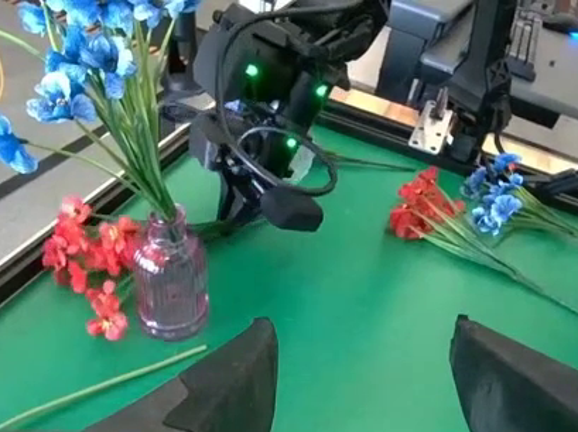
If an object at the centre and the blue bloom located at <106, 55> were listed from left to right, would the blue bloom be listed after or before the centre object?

before

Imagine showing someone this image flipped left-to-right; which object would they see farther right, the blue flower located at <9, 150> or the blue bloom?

the blue flower

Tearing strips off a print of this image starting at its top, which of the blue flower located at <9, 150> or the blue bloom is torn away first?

the blue bloom

